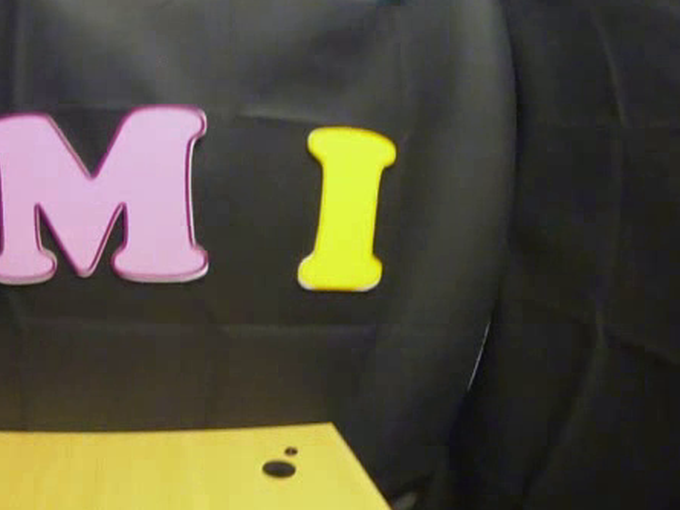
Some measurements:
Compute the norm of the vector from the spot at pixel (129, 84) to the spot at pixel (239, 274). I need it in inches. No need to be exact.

14 inches

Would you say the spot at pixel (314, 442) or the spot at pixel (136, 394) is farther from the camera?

the spot at pixel (314, 442)

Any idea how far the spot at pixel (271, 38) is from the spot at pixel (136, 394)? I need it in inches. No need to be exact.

27 inches

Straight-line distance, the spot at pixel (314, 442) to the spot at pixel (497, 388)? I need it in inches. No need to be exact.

16 inches

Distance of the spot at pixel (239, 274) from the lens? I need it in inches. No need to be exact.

30 inches

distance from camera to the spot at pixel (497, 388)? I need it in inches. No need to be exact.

38 inches

